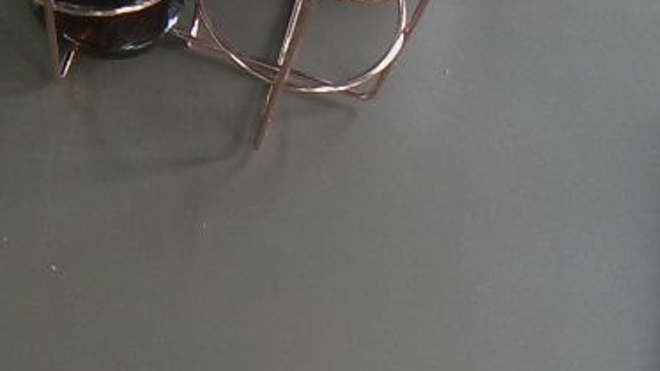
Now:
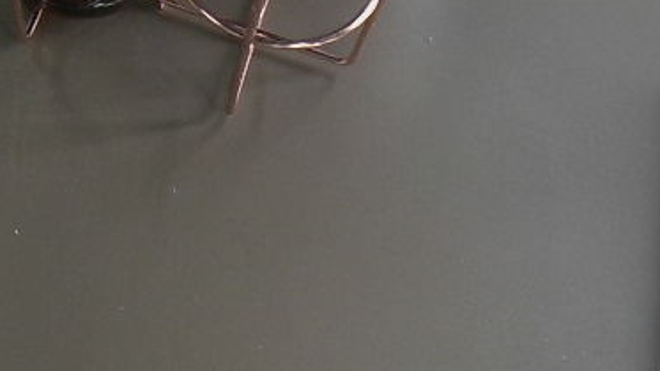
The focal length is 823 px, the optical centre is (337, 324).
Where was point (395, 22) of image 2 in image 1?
[413, 55]
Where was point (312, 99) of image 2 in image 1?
[333, 133]
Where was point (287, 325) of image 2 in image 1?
[313, 354]
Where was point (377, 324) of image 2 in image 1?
[399, 350]
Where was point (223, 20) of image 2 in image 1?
[251, 63]
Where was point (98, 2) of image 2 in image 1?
[129, 45]
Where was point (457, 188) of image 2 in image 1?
[474, 217]
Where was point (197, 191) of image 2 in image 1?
[225, 225]
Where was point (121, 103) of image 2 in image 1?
[151, 140]
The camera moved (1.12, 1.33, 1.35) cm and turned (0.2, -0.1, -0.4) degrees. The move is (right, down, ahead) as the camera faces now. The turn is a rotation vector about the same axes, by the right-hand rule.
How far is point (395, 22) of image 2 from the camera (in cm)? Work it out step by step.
In image 1: (413, 55)
Lens distortion: small
With the camera's turn undone = (413, 55) rotated by (-0.2, 0.1, 0.4) degrees = (416, 59)
Shift in y = 59 - 22 = 37 px
Pixels from centre = 59 - 324 = -265 px
Depth = (focal length · move down - pixels from centre · move ahead) / shift = (823 · 1.33 - (-265) · 1.35) / 37 = (1094.59 - (-357.75)) / 37 = 1452.34 / 37 = 39.3 cm
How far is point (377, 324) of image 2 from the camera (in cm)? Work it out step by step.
In image 1: (399, 350)
Lens distortion: small
With the camera's turn undone = (399, 350) rotated by (-0.2, 0.1, 0.4) degrees = (400, 353)
Shift in y = 353 - 324 = 29 px
Pixels from centre = 353 - 324 = 29 px
Depth = (focal length · move down - pixels from centre · move ahead) / shift = (823 · 1.33 - 29 · 1.35) / 29 = (1094.59 - 39.15) / 29 = 1055.44 / 29 = 36.4 cm
